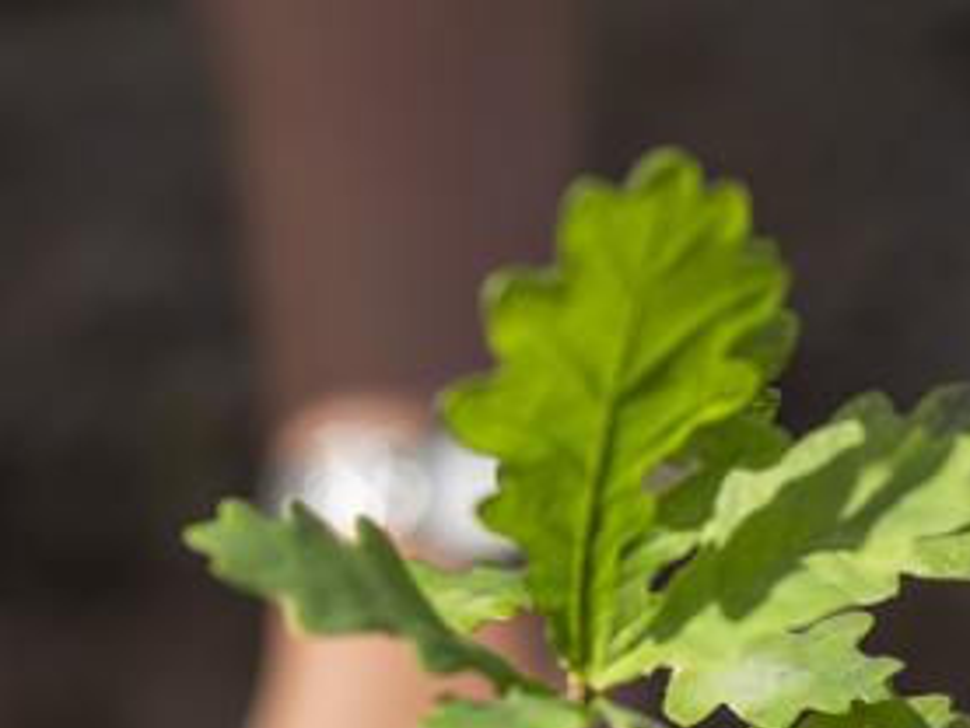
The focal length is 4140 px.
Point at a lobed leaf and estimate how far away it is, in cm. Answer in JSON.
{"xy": [618, 383], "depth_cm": 56.8}
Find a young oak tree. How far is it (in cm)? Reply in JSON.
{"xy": [733, 635], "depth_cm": 57.4}
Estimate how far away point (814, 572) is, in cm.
57.2
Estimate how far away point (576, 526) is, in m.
0.58
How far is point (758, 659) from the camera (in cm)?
57.4
